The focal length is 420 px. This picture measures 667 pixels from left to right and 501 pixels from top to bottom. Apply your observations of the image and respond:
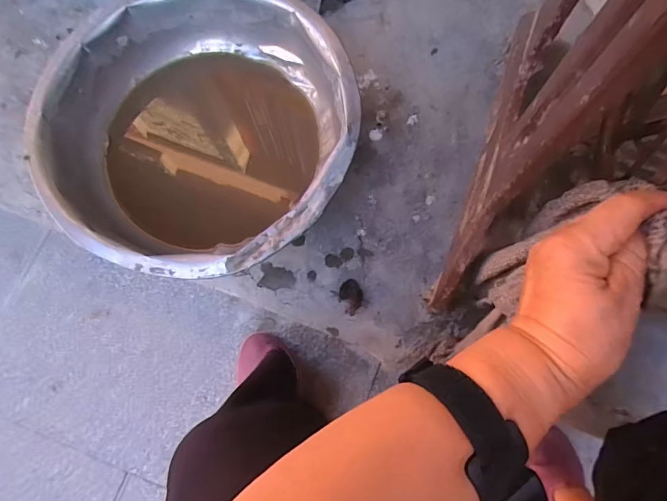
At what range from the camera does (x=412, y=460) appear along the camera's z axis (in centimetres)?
18.0

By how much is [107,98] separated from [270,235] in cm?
31.1

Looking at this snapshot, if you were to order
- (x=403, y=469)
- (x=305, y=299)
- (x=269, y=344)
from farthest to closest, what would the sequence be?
(x=269, y=344)
(x=305, y=299)
(x=403, y=469)

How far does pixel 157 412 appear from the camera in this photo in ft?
2.195

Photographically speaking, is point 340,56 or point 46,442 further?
point 46,442

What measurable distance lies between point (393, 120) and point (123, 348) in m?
0.555

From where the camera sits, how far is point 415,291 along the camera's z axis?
0.531m

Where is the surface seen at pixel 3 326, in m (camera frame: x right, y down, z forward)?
(-0.558, 0.129, 0.729)

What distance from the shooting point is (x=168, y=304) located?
0.709 m

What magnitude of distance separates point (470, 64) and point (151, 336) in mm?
640

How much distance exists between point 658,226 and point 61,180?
1.848 feet

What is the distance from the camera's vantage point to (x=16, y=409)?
67.9 cm

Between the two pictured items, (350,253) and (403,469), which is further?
(350,253)

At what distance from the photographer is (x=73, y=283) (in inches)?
28.45

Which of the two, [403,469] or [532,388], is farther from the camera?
[532,388]

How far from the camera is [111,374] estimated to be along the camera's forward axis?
0.689 meters

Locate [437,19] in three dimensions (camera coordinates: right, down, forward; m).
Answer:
(0.152, -0.336, 0.619)

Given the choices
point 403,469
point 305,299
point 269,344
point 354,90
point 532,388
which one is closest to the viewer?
point 403,469

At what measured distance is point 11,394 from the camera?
703 millimetres

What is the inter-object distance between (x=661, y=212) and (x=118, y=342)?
730 mm

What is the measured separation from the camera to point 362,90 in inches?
23.79

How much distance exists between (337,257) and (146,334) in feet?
1.207

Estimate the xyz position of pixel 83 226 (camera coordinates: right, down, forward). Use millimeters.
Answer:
(-271, -25, 468)
